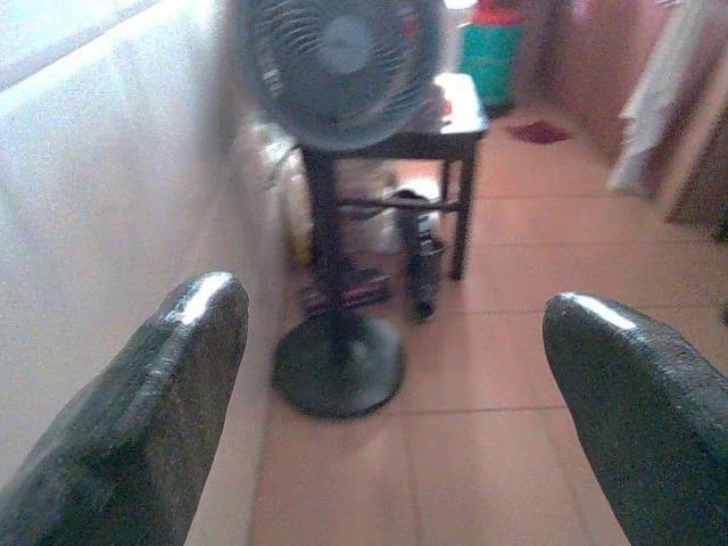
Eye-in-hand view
Query: I'd like the distance from the camera to the spot at (98,105).
1. 33.9 centimeters 2. 12.2 centimeters 3. 20.4 centimeters
Result: 1. 33.9 centimeters
Query: Looking at this photo, what's the depth of the spot at (710,83)?
1. 65.8 centimeters 2. 35.8 centimeters 3. 120.9 centimeters
Result: 3. 120.9 centimeters
Query: camera distance: the spot at (693,19) less than the spot at (468,487)?
1. Yes 2. No
Result: 2. No
Query: distance camera the spot at (294,419)
1. 334.2 centimeters 2. 138.0 centimeters 3. 88.6 centimeters 4. 214.7 centimeters
Result: 3. 88.6 centimeters
Query: Tell me the distance from the viewpoint to the spot at (390,350).
1. 30.6 centimeters 2. 17.2 centimeters 3. 54.4 centimeters 4. 96.8 centimeters
Result: 4. 96.8 centimeters
Query: How far away does the spot at (619,402) sit from the point where this was shot?
1. 7.6 centimeters 2. 41.4 centimeters 3. 13.3 centimeters 4. 23.5 centimeters
Result: 1. 7.6 centimeters
